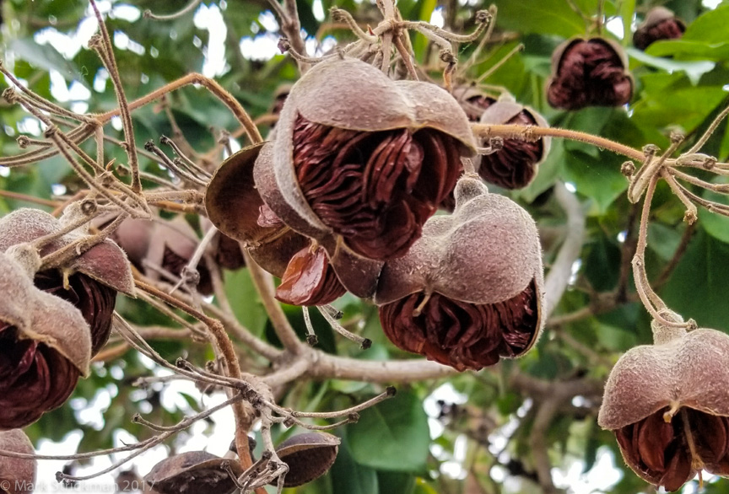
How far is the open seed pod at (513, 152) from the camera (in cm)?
42.2
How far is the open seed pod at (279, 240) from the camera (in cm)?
33.6
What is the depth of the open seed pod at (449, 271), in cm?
32.5
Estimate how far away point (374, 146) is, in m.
0.297
